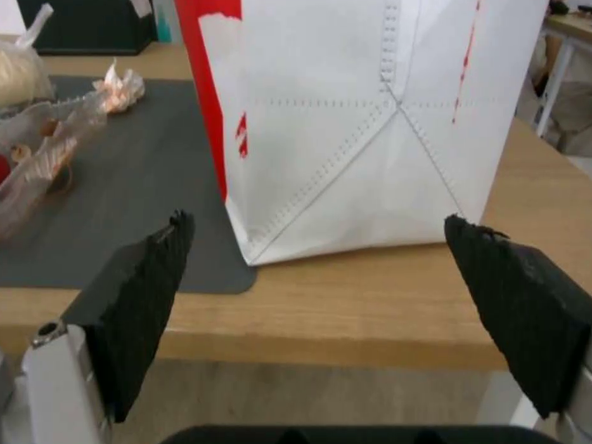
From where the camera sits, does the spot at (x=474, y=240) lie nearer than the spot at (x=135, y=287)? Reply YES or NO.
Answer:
NO
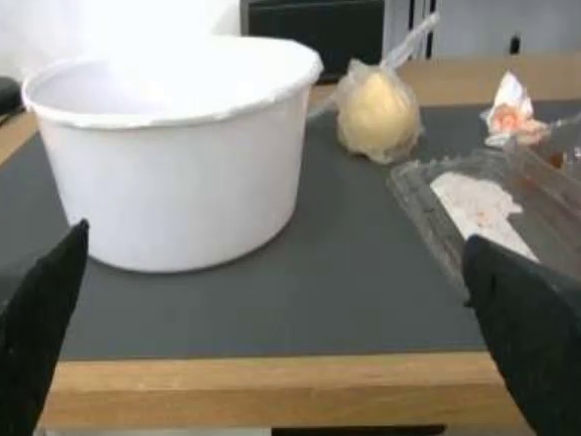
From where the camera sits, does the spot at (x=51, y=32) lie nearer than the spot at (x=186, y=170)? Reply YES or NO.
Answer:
NO
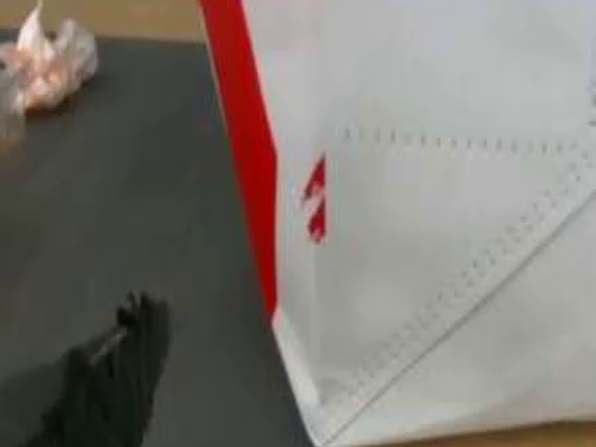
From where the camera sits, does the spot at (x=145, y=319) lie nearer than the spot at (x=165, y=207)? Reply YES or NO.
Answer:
YES
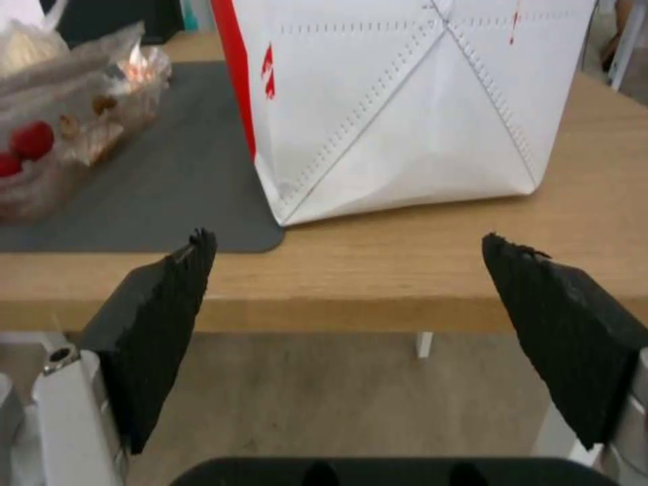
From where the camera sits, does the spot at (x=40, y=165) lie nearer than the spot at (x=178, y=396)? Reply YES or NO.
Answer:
YES
